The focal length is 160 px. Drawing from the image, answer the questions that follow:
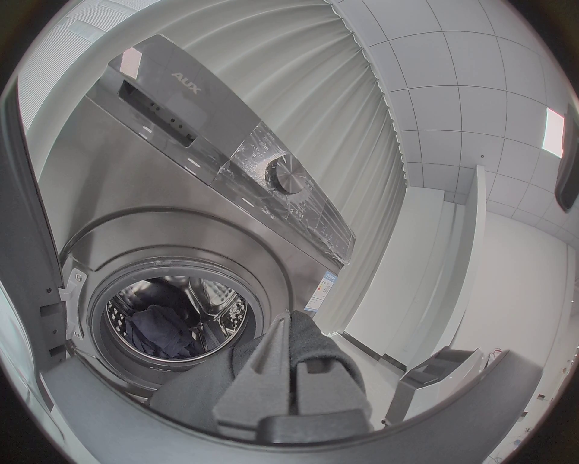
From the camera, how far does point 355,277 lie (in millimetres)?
1756

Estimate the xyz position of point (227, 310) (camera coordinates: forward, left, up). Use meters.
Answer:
(0.548, 0.242, -0.310)

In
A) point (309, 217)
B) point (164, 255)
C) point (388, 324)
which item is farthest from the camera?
point (388, 324)

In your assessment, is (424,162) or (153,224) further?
(424,162)

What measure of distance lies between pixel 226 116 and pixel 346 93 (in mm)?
1384

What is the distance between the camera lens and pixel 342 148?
1.061 metres

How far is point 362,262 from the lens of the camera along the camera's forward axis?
1.756m

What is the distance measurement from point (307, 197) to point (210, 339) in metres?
0.510

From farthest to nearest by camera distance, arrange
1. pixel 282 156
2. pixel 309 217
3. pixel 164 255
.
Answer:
pixel 309 217 > pixel 282 156 > pixel 164 255

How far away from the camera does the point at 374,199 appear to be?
1572mm

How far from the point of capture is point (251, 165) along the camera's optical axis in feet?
0.618

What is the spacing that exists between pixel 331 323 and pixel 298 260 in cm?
189.2

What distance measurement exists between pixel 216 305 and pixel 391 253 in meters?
2.478

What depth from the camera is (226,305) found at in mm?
558

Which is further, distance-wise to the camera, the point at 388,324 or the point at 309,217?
the point at 388,324

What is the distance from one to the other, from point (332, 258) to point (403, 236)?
249.2cm

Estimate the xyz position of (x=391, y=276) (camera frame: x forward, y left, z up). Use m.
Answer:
(2.027, -1.518, -0.677)

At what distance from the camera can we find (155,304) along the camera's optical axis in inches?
15.43

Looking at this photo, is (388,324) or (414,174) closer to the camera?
(388,324)

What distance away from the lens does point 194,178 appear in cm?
15.9

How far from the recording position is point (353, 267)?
1633 mm

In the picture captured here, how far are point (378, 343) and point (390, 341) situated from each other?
0.178 m

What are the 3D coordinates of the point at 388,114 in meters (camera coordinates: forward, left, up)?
(1.501, -1.257, 1.486)
